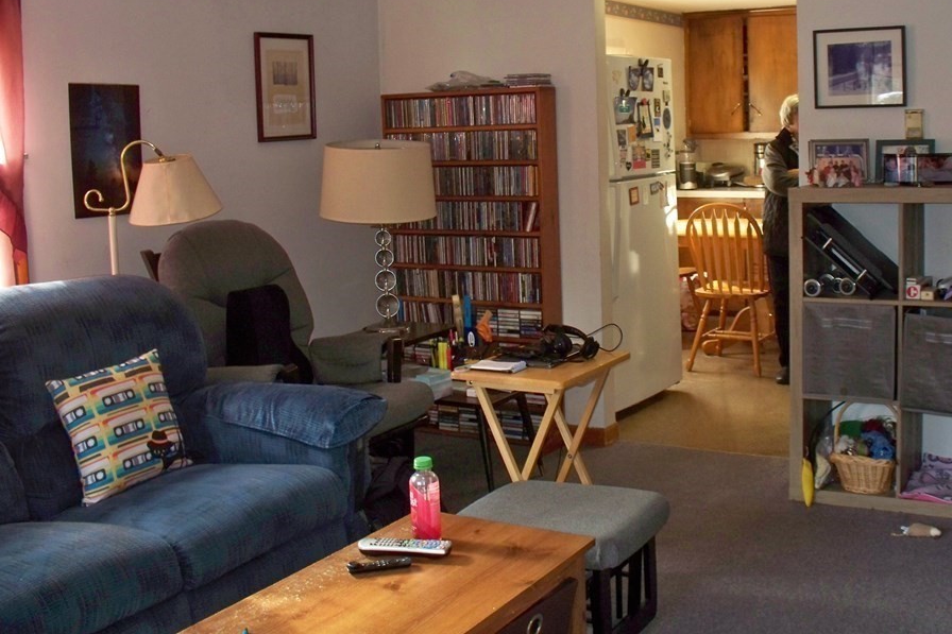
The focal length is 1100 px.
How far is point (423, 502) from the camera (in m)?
2.633
